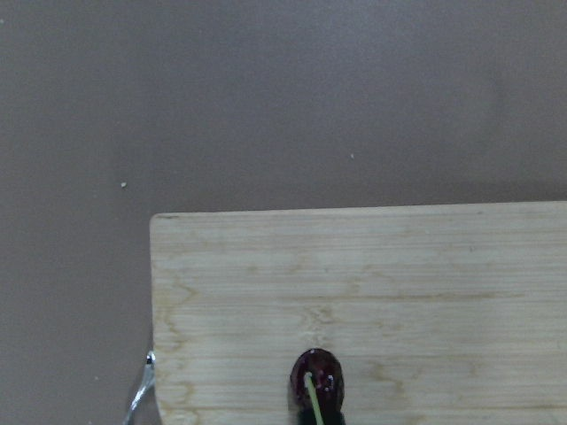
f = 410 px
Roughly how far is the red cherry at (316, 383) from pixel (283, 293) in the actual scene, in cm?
Around 3.7cm.
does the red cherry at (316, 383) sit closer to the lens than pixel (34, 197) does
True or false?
True.
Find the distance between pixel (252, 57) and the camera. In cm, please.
Roughly 19.6cm.
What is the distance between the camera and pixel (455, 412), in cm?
Somewhere near 16.8cm.
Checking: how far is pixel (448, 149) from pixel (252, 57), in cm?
The distance is about 10.3cm.
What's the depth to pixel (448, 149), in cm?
Somewhere near 19.1cm.
